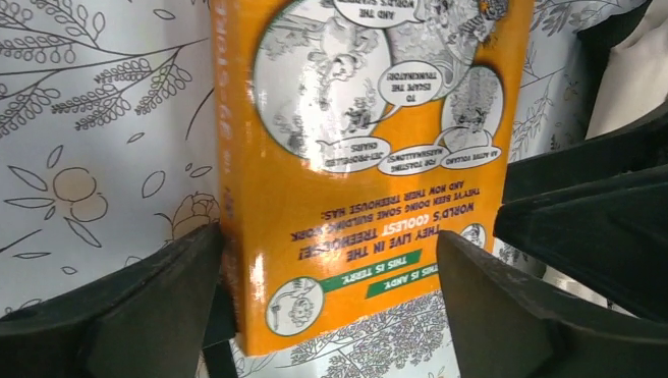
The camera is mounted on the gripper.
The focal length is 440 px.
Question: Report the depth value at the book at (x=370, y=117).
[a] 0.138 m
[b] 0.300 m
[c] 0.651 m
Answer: a

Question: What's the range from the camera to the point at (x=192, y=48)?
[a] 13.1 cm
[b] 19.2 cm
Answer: a

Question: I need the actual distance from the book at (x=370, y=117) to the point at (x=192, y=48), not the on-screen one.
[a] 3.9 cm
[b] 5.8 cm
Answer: b

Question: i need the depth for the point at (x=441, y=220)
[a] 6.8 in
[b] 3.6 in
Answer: a

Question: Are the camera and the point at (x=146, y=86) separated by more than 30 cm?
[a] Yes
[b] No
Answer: b

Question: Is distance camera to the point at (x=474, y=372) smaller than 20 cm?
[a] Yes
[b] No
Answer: a

